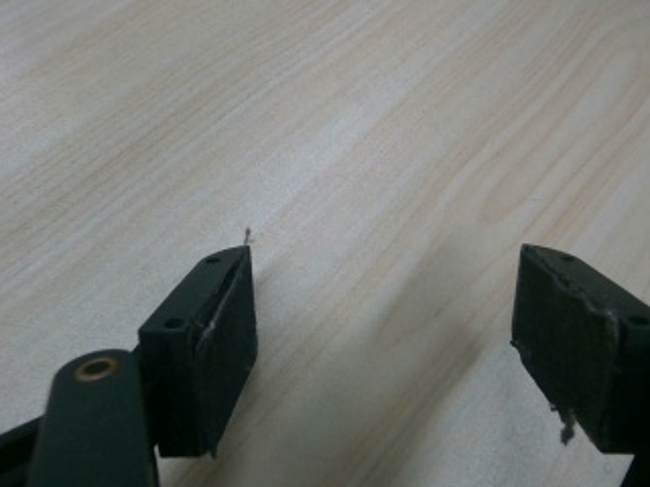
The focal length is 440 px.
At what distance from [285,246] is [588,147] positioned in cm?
10.5

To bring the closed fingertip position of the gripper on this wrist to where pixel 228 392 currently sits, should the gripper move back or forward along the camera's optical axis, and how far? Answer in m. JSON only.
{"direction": "back", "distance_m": 0.036}

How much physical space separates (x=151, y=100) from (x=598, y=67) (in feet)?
0.50

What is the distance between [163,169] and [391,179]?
0.06m

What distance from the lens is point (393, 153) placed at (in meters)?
0.13

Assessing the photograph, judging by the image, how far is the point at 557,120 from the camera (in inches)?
5.61

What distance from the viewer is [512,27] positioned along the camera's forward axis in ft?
0.51

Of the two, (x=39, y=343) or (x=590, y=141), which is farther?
(x=590, y=141)

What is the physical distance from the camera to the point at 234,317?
79 millimetres

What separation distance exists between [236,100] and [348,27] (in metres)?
0.05

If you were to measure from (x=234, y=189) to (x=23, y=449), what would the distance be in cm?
7.6

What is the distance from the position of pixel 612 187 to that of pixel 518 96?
4.2 centimetres

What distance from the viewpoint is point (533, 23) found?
157mm

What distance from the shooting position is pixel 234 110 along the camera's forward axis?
0.13 metres

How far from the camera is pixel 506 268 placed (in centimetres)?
12.1

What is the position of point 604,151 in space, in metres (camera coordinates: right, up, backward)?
(0.093, 0.031, -0.140)

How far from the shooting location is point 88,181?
11.7 centimetres

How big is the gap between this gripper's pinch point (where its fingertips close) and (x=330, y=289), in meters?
0.02

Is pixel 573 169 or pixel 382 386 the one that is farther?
pixel 573 169

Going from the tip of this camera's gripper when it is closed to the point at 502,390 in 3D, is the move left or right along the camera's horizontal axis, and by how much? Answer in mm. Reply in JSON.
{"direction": "right", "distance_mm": 29}

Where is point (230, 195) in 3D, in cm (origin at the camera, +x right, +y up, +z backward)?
(-2.5, 1.3, -12.0)

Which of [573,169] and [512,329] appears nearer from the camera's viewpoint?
[512,329]

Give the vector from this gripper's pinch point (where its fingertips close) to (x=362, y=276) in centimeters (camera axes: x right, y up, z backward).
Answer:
(-0.7, -0.1, -0.3)

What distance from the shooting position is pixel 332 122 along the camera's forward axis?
13.2cm

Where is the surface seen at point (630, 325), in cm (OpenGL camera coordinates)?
(4.4, -1.2, -6.0)
